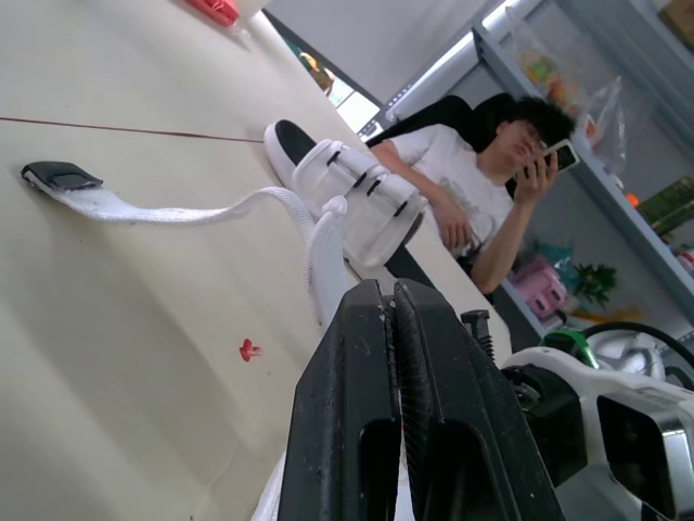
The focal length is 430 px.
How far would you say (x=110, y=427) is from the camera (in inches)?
5.18

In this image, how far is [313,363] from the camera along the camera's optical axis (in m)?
0.069

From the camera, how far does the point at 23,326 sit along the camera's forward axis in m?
0.131

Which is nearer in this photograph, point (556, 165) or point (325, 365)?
point (325, 365)

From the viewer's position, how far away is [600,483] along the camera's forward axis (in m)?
0.215

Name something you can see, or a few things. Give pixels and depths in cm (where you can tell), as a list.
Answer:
- person (455, 190): 126.3 cm
- thin white strap (165, 215)

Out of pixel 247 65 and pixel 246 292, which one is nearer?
pixel 246 292

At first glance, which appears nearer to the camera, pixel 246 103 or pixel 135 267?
pixel 135 267

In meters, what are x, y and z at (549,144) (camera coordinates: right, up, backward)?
(0.596, 0.344, -1.269)

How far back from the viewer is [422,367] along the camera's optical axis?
6.6cm

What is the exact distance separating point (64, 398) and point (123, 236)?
0.079 metres

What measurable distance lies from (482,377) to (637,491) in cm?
18.1

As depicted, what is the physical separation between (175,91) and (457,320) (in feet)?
0.999

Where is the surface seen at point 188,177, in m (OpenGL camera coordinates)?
(-0.096, 0.049, -0.253)

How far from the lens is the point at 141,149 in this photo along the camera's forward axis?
0.766 ft

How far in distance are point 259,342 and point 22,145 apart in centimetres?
13.1

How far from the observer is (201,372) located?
17.3 centimetres

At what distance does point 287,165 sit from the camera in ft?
1.150
